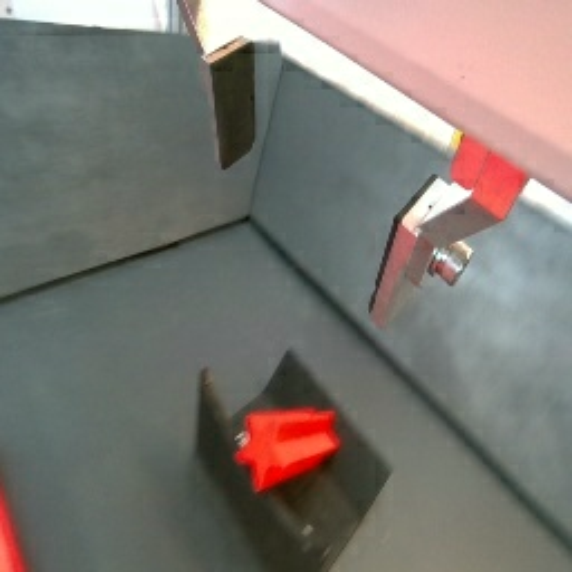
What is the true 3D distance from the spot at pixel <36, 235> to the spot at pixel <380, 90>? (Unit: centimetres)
That's roughly 49.0 centimetres.

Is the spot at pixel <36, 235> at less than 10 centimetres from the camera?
nope

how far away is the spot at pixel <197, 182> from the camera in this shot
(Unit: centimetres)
It's about 47.4 centimetres away.

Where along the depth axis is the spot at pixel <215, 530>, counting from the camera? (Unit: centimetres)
It's 25.6 centimetres away.

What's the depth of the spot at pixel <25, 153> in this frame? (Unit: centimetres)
The depth is 35.5 centimetres.

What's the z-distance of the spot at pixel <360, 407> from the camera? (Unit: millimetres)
The camera is 356 millimetres from the spot at pixel <360, 407>.

